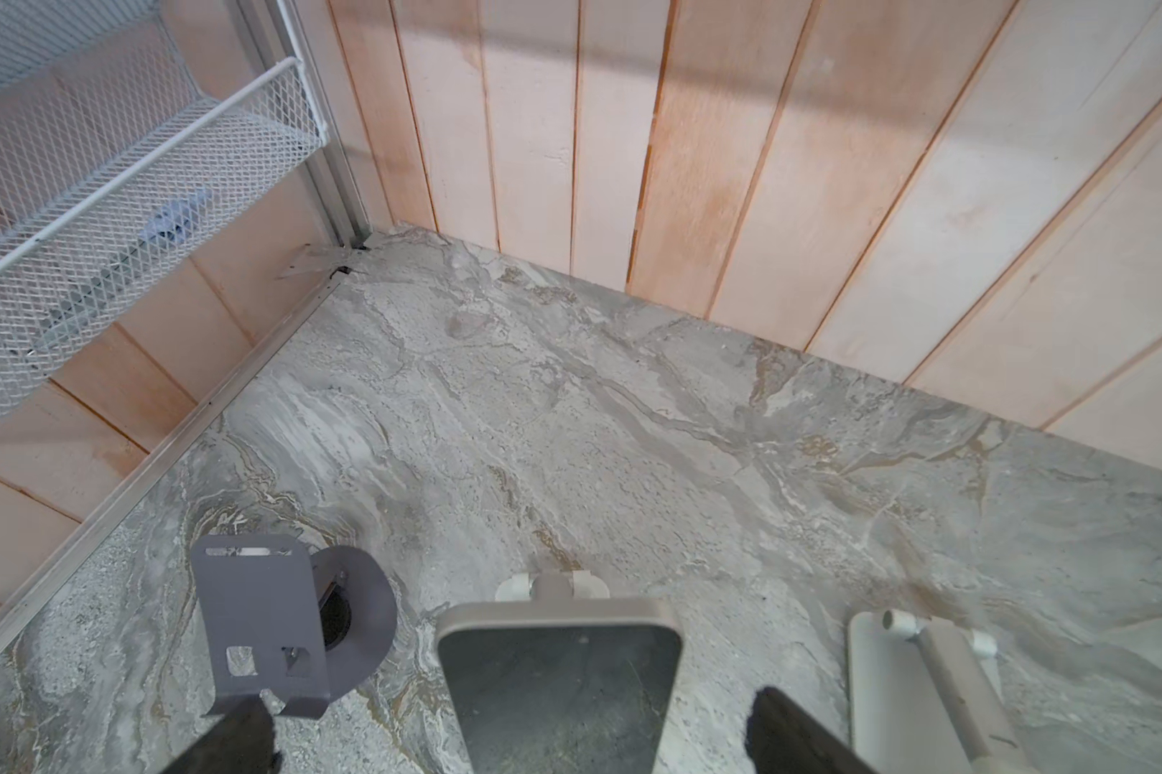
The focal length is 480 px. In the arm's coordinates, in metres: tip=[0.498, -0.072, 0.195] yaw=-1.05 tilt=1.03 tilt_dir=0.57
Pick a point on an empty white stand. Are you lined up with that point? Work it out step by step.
Empty white stand: pixel (916, 672)
Spot straight below the gripper: (525, 744)
Error right in the image ≈ 0.199 m
Error up in the image ≈ 0.030 m
Image right, in the arm's axes = (cos(yaw), sin(yaw)) = (cos(-1.05), sin(-1.05)) = (0.498, -0.867)
Image up, in the arm's axes = (-sin(yaw), cos(yaw)) = (0.867, 0.498)
Move = error right · image right + error up · image up = 0.199 · (0.498, -0.867) + 0.030 · (0.867, 0.498) = (0.125, -0.158) m
New position = tip + move = (0.498, -0.072) + (0.125, -0.158) = (0.623, -0.230) m
Length of the move = √(0.125² + (-0.158)²) = 0.201 m
Lined up (within 0.02 m)? 0.201 ≥ 0.02, so no
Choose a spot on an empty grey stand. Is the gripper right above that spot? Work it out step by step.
Empty grey stand: pixel (263, 619)
Spot straight below the gripper: (525, 744)
Error right in the image ≈ -0.123 m
Error up in the image ≈ 0.050 m
Image right, in the arm's axes = (cos(yaw), sin(yaw)) = (cos(-1.05), sin(-1.05)) = (0.498, -0.867)
Image up, in the arm's axes = (-sin(yaw), cos(yaw)) = (0.867, 0.498)
Move = error right · image right + error up · image up = -0.123 · (0.498, -0.867) + 0.050 · (0.867, 0.498) = (-0.018, 0.132) m
New position = tip + move = (0.498, -0.072) + (-0.018, 0.132) = (0.480, 0.060) m
Length of the move = √((-0.018)² + 0.132²) = 0.133 m
Lined up (within 0.02 m)? 0.133 ≥ 0.02, so no
